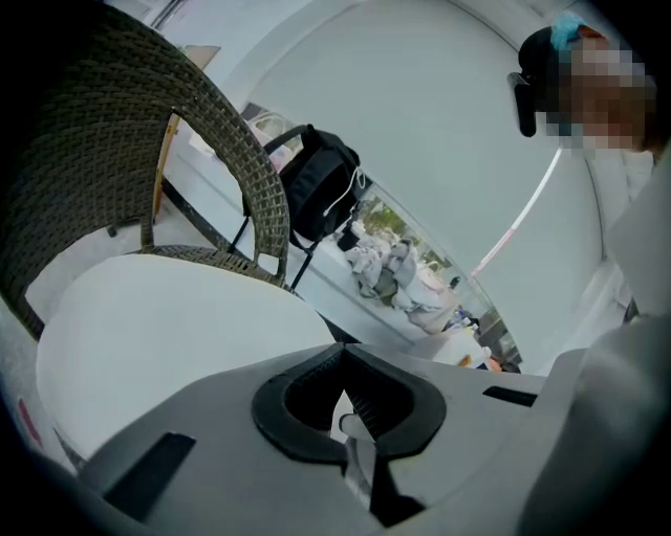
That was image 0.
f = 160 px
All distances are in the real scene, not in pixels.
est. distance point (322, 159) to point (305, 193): 11.3 cm.
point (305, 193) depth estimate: 41.3 cm.
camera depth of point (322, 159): 39.6 cm.
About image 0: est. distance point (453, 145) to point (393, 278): 74.1 cm.
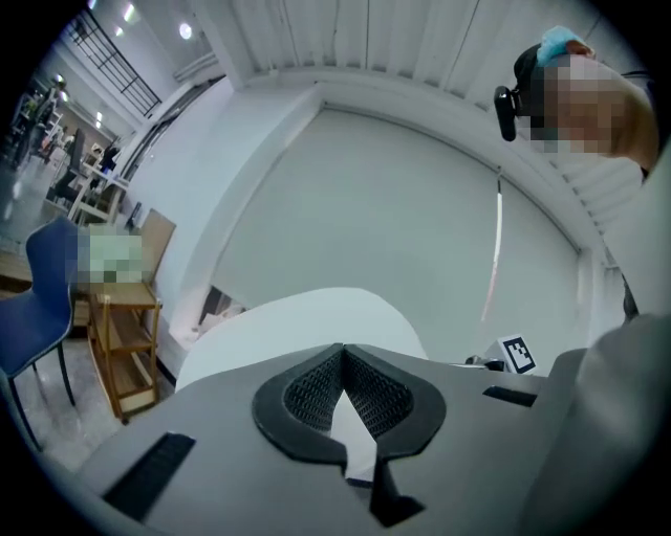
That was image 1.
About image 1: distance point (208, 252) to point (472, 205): 173.7 cm.
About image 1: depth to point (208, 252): 79.6 cm.
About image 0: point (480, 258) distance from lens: 74.0 cm.
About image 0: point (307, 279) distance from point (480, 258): 98.1 cm.
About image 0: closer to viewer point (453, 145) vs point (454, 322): Point (453, 145).
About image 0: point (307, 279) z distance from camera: 72.4 cm.
